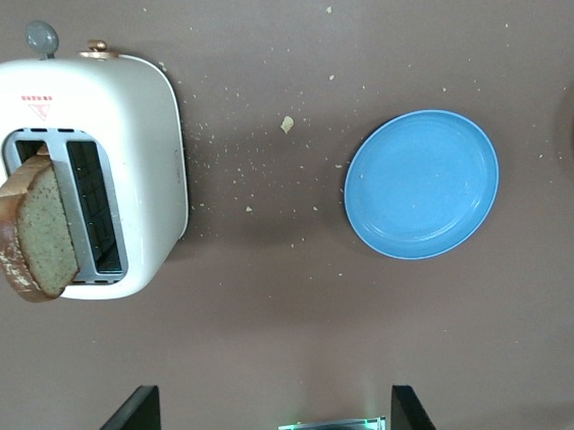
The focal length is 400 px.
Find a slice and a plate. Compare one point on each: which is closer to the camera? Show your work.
Slice: pixel (28, 230), depth ≈ 30.0 cm
Plate: pixel (422, 178), depth ≈ 51.4 cm
Comparison: 30.0 < 51.4
Closer: slice
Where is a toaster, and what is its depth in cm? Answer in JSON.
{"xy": [100, 107], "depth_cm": 31.8}
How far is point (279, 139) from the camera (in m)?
0.49
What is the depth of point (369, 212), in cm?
52.9
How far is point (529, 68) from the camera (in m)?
0.46
